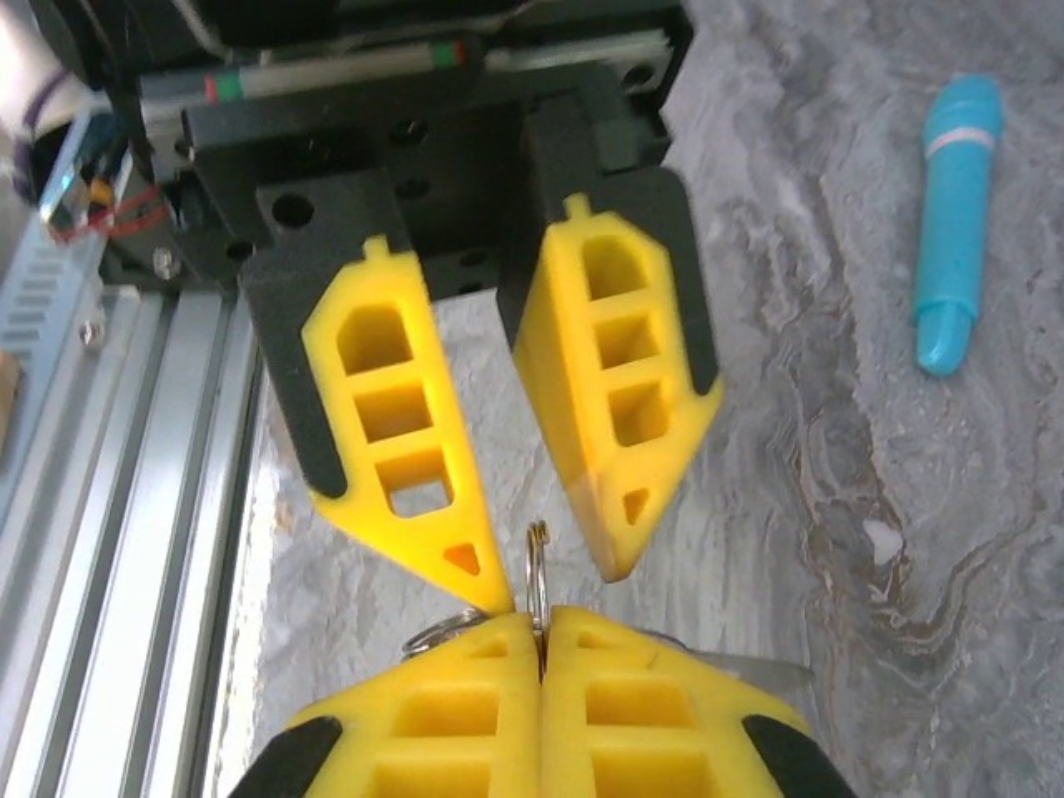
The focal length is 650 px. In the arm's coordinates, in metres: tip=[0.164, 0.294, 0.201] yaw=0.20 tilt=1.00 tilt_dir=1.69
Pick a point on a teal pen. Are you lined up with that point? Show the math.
Teal pen: pixel (956, 218)
Where the gripper would land if lowered vertically: (486, 741)
Error right in the picture ≈ 0.267 m
Error up in the picture ≈ 0.265 m
Picture right, in the arm's axes = (cos(yaw), sin(yaw)) = (cos(0.20), sin(0.20)) = (0.980, 0.199)
Picture up, in the arm's axes = (-sin(yaw), cos(yaw)) = (-0.199, 0.980)
Move = error right · picture right + error up · picture up = 0.267 · (0.980, 0.199) + 0.265 · (-0.199, 0.980) = (0.209, 0.313) m
New position = tip + move = (0.164, 0.294) + (0.209, 0.313) = (0.373, 0.607) m
Distance to move = √(0.209² + 0.313²) = 0.376 m
Lined up (within 0.02 m)? 0.376 ≥ 0.02, so no
